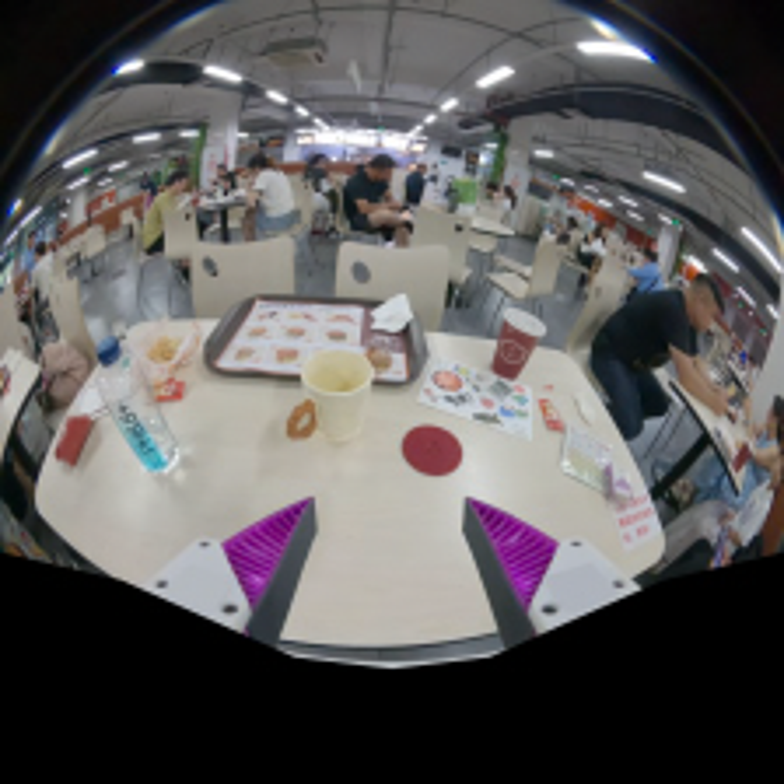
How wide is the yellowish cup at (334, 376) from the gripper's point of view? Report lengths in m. Around 0.071 meters
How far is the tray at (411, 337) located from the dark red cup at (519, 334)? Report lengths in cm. Around 21.3 centimeters
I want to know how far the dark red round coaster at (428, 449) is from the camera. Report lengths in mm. Around 437 millimeters
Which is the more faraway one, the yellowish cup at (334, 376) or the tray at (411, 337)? The tray
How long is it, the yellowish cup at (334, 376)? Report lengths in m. Around 0.120 meters
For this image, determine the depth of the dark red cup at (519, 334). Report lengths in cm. Around 51.7 centimeters
